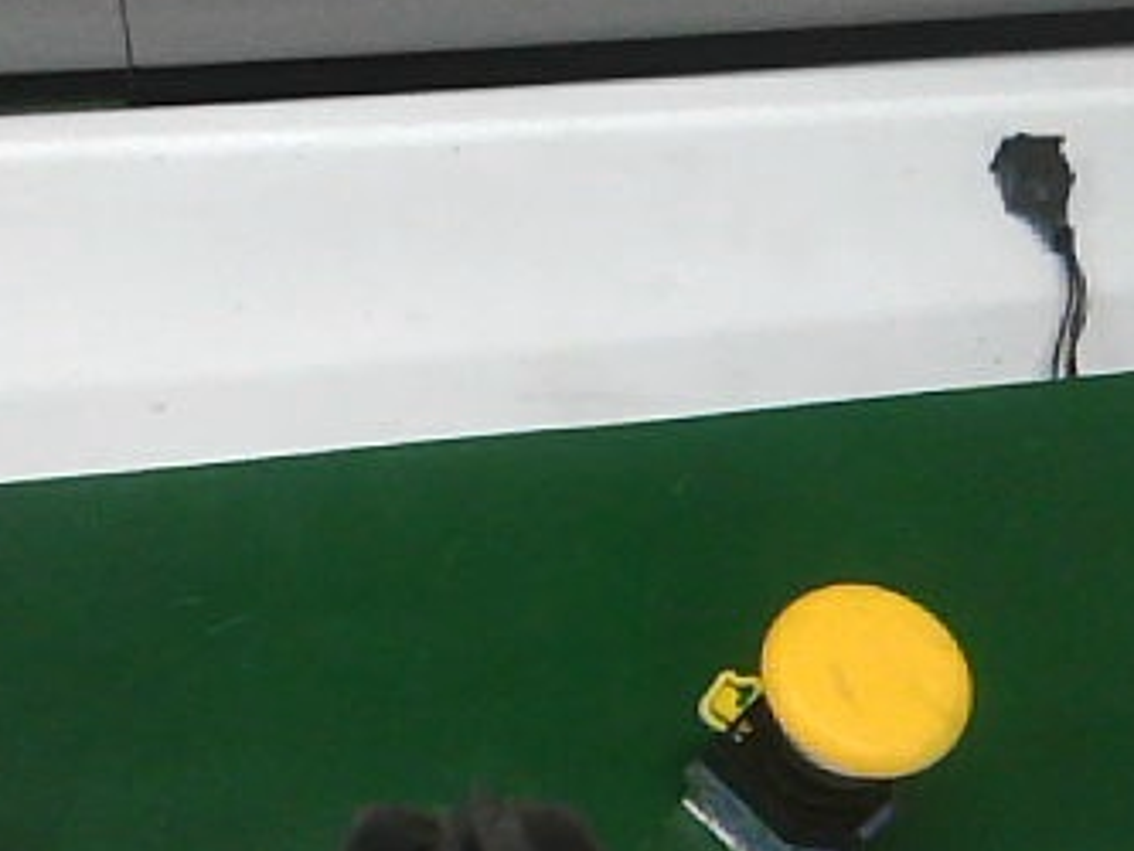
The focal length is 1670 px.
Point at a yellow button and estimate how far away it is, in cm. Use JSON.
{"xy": [863, 675], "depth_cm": 31.5}
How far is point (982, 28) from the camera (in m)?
0.58
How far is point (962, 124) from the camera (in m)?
0.56
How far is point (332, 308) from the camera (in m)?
0.51
